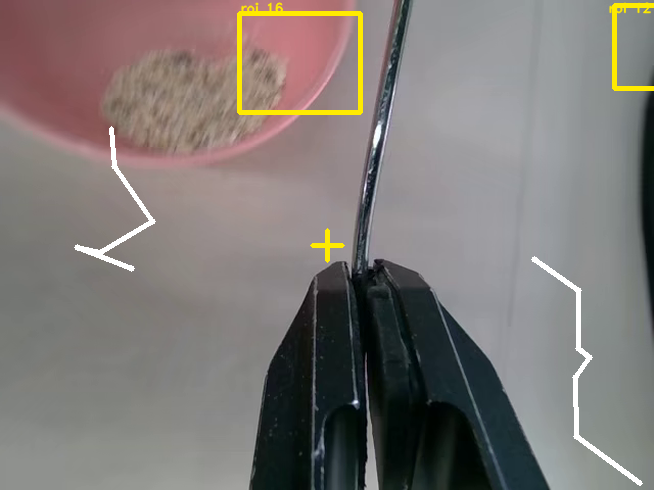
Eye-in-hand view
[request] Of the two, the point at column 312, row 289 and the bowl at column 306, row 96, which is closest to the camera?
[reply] The point at column 312, row 289 is closer.
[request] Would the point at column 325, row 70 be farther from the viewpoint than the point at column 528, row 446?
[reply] yes
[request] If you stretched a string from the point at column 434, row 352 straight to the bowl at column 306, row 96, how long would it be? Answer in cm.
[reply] Roughly 11 cm.
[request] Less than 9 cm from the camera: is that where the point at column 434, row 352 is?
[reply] yes
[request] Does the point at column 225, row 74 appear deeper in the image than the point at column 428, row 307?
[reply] yes
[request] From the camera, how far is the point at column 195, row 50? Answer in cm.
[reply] Maybe 16 cm.
